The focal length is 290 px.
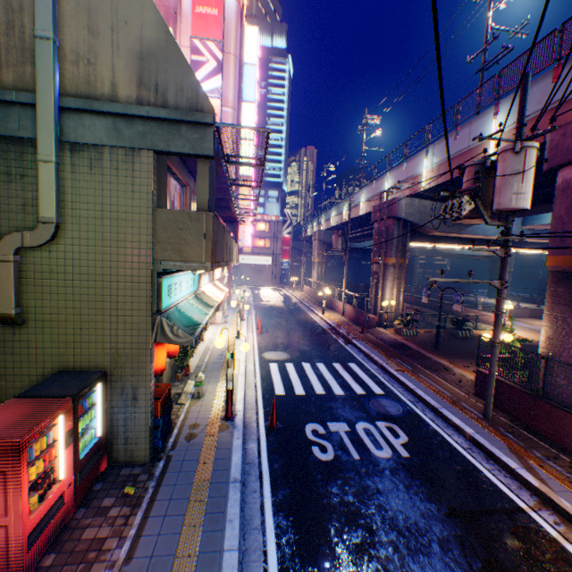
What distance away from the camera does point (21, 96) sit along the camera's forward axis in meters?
5.19

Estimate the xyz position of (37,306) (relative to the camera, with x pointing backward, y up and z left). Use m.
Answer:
(-5.64, -0.40, 4.91)

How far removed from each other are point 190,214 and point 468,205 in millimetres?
7149

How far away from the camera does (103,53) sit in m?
5.39

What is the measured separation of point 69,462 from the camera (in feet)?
15.2

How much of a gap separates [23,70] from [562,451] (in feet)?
47.7

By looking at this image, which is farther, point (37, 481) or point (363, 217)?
point (363, 217)

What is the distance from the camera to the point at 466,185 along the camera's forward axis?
8672 mm

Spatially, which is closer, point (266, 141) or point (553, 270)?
point (266, 141)

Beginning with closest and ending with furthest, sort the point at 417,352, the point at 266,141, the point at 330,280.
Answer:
the point at 266,141 → the point at 417,352 → the point at 330,280

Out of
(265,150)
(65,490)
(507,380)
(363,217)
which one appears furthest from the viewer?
(363,217)

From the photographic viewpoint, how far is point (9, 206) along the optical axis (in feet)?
17.8

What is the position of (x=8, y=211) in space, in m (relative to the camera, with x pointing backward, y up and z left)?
(-5.43, 1.42, 5.27)

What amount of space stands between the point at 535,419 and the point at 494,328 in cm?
267

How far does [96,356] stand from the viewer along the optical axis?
19.3 feet

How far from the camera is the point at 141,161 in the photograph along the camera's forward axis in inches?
222

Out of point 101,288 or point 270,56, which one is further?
point 270,56

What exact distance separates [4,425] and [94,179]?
4.32m

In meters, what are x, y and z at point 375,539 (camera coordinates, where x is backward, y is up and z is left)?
(-4.93, -4.37, -1.55)

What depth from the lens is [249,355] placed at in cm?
1405

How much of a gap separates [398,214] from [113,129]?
17986mm

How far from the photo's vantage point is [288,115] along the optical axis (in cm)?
7762

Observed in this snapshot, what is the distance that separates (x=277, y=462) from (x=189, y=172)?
894cm
